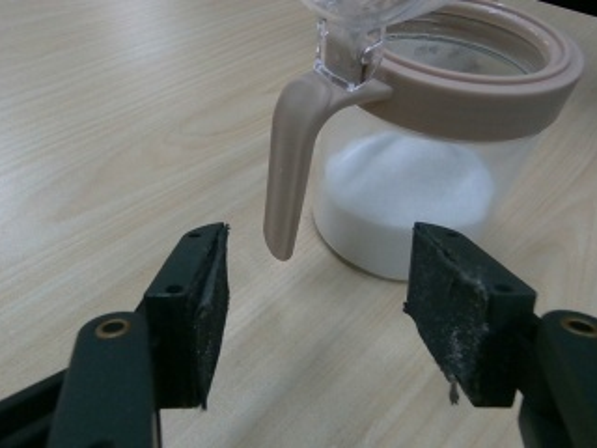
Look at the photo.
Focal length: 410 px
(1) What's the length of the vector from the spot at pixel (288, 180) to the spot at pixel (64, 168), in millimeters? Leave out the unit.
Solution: 153
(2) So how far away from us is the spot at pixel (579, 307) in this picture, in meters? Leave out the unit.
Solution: 0.178
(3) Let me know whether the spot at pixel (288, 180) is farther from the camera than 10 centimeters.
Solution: yes
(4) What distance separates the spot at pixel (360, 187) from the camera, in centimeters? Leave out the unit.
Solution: 15.7
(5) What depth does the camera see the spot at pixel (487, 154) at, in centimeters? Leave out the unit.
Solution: 13.1
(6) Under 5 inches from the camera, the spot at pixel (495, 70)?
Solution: no
